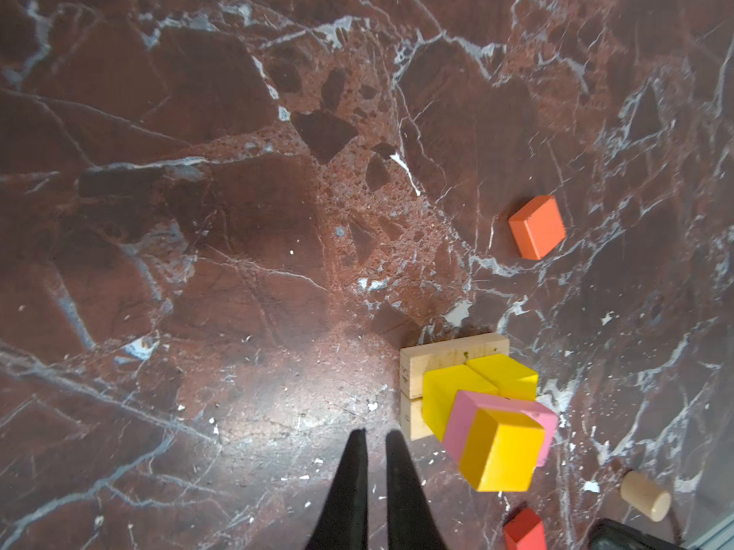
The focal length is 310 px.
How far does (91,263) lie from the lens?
0.135 m

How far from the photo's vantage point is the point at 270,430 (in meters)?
0.172

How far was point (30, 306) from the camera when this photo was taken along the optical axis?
0.131 metres

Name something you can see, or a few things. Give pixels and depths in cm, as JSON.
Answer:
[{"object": "skewed pink brick", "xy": [462, 418], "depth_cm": 14.8}, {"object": "orange-yellow cube", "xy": [500, 449], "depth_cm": 13.0}]

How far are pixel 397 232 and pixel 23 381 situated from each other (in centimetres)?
17.8

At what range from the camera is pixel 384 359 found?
0.623 ft

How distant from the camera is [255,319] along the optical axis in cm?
16.1

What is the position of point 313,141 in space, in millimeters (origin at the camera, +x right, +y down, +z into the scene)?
(-26, -63, 157)

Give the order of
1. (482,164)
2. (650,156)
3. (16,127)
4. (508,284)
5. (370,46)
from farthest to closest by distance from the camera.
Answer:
(650,156) → (508,284) → (482,164) → (370,46) → (16,127)

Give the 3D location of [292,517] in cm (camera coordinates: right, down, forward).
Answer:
(-4.3, 13.4, 18.5)

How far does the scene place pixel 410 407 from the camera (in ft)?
0.606

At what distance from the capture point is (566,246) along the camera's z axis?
23.0cm

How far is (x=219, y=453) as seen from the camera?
0.540 feet

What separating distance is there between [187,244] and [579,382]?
30.5cm

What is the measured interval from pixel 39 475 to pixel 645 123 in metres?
0.430

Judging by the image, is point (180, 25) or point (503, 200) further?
point (503, 200)

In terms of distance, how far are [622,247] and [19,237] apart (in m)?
0.375

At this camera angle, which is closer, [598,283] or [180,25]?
[180,25]
